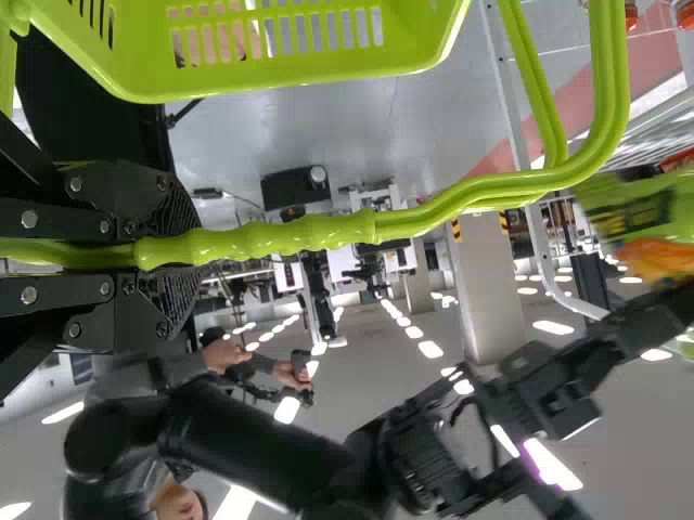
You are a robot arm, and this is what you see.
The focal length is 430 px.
I want to know how far pixel x=218, y=454 is from the basket seen at x=293, y=74.
My estimate is 344 millimetres.
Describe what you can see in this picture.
In an upside-down view of a large indoor space, a black gripper holds the handle of a lime green plastic basket, with a black robot arm, a person and rows of ceiling lights also in view.
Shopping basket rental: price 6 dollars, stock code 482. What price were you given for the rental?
6 dollars
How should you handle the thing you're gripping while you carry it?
Keep a firm grip on the handle and move smoothly so the basket doesn't swing or tip.
Where along the depth axis is pixel x=68, y=255, counting from the camera?
It's 138 millimetres away.
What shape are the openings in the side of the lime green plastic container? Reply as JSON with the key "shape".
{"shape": "narrow rectangular slots"}
i need the depth for the basket seen at x=293, y=74
Roughly 338 millimetres.
